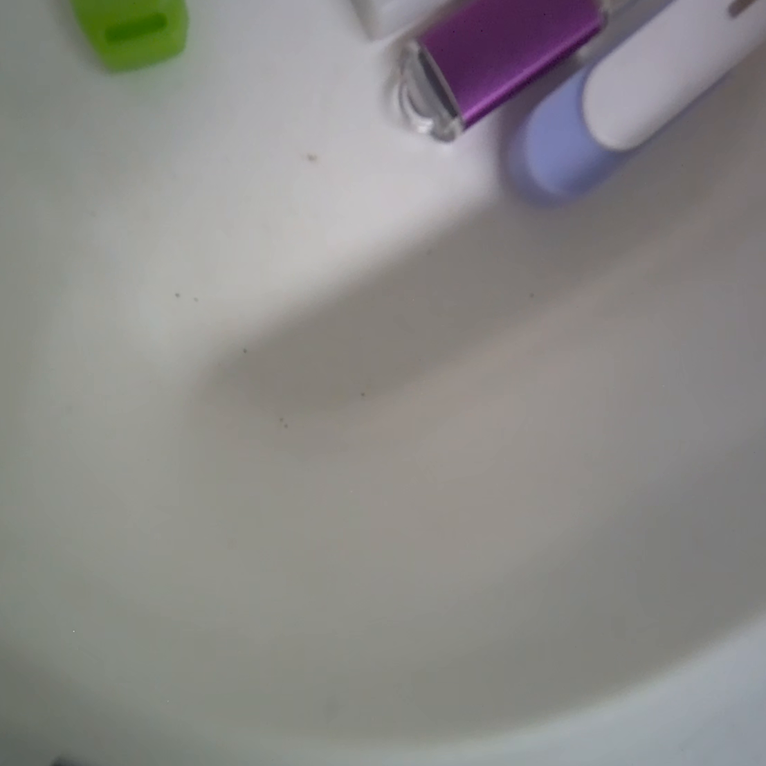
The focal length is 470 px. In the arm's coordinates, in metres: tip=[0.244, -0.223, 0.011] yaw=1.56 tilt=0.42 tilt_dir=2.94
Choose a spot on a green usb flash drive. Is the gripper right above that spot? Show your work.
Green usb flash drive: at (130, 10)
Spot straight below the gripper: (321, 639)
Offset right in the picture ~ -0.032 m
Offset up in the picture ~ 0.109 m
Picture right, in the arm's axes = (cos(yaw), sin(yaw)) = (cos(1.56), sin(1.56)) = (0.011, 1.000)
Picture up, in the arm's axes = (-sin(yaw), cos(yaw)) = (-1.000, 0.011)
Move = offset right * picture right + offset up * picture up = -0.032 * (0.011, 1.000) + 0.109 * (-1.000, 0.011) = (-0.109, -0.031) m
Target = tip + move = (0.244, -0.223) + (-0.109, -0.031) = (0.135, -0.254) m
Distance to move = sqrt((-0.109)**2 + (-0.031)**2) = 0.113 m
Lined up (within 0.02 m)? 0.113 >= 0.02, so no
